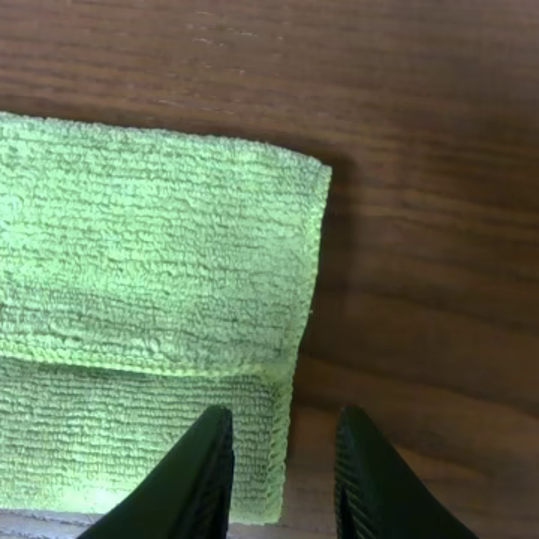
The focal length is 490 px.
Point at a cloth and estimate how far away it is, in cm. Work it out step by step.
Location: (63, 264)
Edge pixels: (28, 507), (70, 122)
Apparent size = √((70 - 28)² + (507 - 122)²) = 387 px
True size ≈ 10.1 cm
Distance from the camera = focal length × true size / apparent size = 490 × 10.1 / 387 = 12.8 cm
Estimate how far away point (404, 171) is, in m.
0.168
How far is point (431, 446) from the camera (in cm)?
14.6
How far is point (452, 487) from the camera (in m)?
0.143
